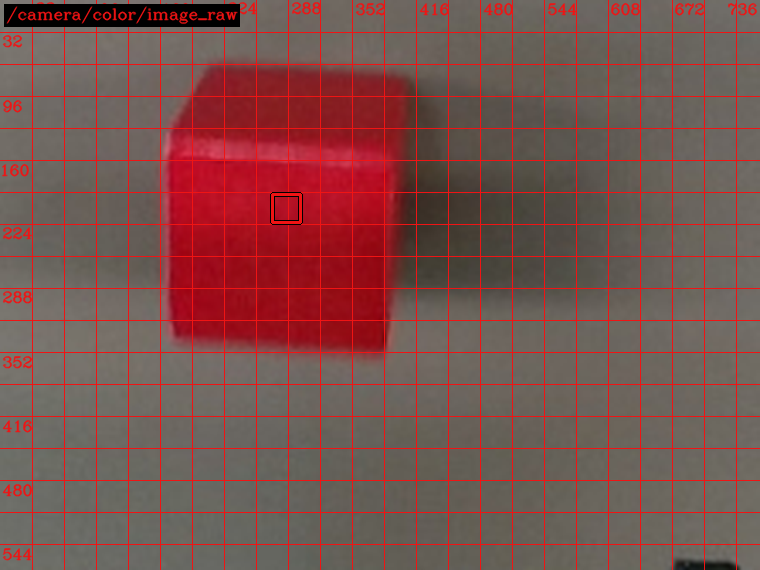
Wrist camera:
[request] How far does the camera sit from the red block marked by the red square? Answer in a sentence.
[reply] It's roughly 268 mm from the lens.
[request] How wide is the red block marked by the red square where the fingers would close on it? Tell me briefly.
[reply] 49 mm
